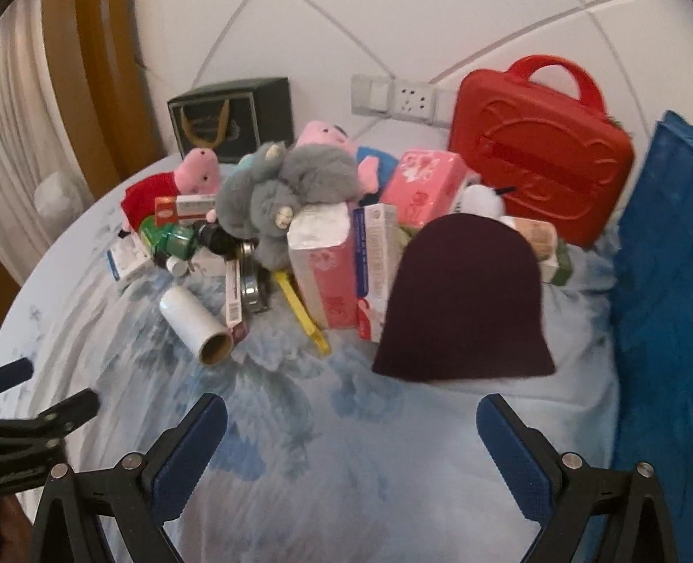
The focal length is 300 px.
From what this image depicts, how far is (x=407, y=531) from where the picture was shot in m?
0.182

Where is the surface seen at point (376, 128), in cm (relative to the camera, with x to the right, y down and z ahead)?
(6.1, -31.7, 56.6)

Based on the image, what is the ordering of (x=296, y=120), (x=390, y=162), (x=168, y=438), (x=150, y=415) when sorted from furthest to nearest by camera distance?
(x=296, y=120)
(x=390, y=162)
(x=150, y=415)
(x=168, y=438)

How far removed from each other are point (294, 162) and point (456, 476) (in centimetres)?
31.8

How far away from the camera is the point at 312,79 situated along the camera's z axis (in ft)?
1.730

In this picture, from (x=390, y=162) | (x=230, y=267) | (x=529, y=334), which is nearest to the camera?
(x=529, y=334)

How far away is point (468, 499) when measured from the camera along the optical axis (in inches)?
7.65

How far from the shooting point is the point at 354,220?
11.21 inches

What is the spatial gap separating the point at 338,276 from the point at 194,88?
0.721 meters

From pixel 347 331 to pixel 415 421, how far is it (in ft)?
0.385

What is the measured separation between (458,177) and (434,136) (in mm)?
248

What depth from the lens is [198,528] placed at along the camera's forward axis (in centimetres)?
17.6

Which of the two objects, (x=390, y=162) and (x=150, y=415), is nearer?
(x=150, y=415)

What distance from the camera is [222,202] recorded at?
286 millimetres

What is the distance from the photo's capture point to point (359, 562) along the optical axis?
0.165m

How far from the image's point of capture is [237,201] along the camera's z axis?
11.02 inches

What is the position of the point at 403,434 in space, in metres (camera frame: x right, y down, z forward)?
(0.050, 0.135, 0.242)

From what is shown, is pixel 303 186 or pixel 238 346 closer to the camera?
pixel 303 186

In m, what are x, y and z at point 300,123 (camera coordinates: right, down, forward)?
(-0.103, -0.357, 0.610)

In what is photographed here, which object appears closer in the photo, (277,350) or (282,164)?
(282,164)

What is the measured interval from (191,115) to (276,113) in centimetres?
19.9

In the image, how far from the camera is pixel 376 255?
282mm

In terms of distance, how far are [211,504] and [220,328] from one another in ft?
0.565
